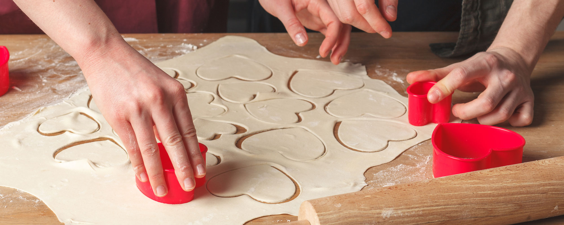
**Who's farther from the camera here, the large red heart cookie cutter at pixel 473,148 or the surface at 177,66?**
surface at 177,66

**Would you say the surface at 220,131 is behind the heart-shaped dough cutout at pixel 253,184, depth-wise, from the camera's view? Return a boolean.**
True

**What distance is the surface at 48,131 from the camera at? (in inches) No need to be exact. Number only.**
21

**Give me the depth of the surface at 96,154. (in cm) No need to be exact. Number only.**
50

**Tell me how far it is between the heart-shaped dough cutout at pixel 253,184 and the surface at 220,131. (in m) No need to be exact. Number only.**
0.10

